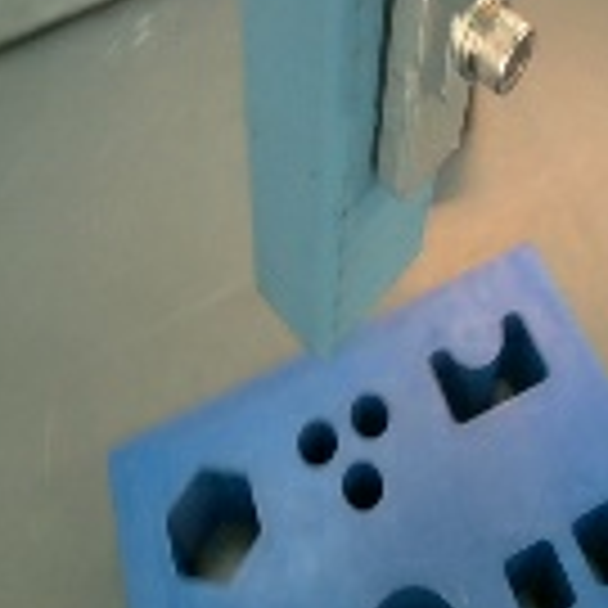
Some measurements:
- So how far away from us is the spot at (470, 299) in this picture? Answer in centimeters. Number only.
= 35.6
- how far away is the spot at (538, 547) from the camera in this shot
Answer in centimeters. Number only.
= 30.4
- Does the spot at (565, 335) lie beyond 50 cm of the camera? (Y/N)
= N
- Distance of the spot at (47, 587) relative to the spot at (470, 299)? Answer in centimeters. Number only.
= 24.3
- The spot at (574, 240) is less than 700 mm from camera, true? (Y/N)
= Y
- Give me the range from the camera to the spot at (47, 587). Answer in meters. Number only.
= 0.369
